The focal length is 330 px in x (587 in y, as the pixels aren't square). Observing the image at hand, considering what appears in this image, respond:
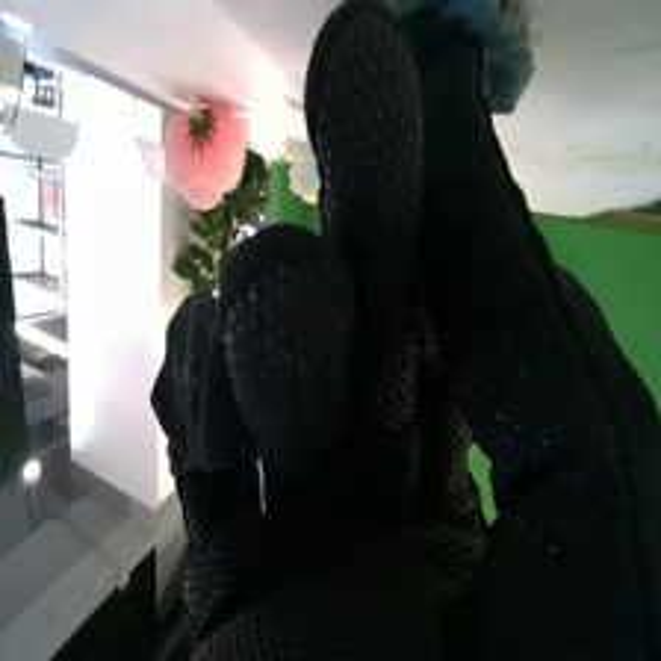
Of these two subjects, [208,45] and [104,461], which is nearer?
[208,45]

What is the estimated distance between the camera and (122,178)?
2600mm

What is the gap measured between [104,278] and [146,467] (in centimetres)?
94.6

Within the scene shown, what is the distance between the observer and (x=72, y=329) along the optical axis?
286.0cm

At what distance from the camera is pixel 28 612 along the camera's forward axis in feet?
7.76

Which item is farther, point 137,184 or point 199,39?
point 137,184

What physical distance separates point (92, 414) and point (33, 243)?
167.3cm

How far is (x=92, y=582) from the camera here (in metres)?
2.53

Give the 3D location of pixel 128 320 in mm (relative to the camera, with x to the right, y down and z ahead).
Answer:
(-1681, -36, 2710)

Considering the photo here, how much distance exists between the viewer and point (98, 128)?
8.538 feet

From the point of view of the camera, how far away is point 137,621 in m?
2.71

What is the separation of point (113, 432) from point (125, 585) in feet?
2.40

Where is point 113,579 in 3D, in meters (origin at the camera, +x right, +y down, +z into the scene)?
(-1.707, 1.100, 2.561)

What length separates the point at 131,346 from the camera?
2.72 metres

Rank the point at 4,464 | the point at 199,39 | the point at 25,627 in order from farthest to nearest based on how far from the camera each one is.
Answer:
1. the point at 25,627
2. the point at 4,464
3. the point at 199,39

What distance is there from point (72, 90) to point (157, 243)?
0.98 metres

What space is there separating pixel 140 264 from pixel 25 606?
1593mm

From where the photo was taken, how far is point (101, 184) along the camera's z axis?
2.65 metres

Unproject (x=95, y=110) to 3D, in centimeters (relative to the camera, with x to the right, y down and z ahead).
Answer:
(-186.7, -96.0, 259.2)

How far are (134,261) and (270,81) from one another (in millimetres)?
2954

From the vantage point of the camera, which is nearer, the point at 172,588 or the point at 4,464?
the point at 4,464

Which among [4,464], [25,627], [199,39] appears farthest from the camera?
[25,627]

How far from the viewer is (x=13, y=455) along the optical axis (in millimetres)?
745
